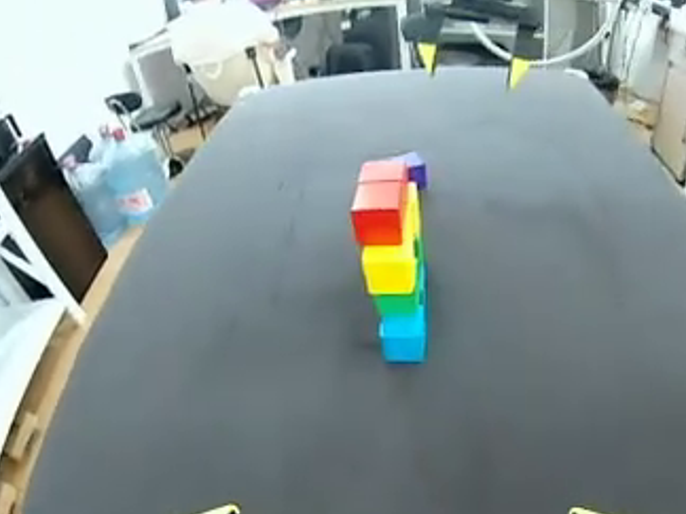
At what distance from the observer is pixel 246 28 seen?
191.8cm

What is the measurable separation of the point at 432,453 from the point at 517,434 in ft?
0.20

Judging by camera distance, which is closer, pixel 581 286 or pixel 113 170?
pixel 581 286

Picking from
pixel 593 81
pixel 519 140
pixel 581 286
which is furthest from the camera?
pixel 593 81

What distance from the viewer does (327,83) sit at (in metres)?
0.85

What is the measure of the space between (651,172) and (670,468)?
16.23 inches

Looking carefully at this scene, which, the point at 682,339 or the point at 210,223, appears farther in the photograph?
the point at 210,223

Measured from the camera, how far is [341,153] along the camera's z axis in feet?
1.96

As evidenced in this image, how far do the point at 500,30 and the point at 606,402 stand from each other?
2758 mm

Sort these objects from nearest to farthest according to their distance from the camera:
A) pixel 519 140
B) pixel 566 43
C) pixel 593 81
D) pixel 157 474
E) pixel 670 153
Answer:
1. pixel 157 474
2. pixel 519 140
3. pixel 670 153
4. pixel 593 81
5. pixel 566 43

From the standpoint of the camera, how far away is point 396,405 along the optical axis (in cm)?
30.4

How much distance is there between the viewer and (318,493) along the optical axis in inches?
10.38

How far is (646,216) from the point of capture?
416mm

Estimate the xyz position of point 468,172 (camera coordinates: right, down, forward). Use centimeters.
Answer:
(14.7, -10.6, 51.7)

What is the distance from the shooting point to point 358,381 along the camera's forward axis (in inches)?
12.78

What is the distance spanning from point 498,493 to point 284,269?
28.5cm

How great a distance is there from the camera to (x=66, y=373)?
147.6cm

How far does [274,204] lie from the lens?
20.97 inches

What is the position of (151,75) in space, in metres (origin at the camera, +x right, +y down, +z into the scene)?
(-1.364, -1.342, 2.785)

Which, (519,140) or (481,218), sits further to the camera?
(519,140)

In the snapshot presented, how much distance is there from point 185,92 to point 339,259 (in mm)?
2975

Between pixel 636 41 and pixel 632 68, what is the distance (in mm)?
190

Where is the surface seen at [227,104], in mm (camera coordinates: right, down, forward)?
(-623, -832, 2248)
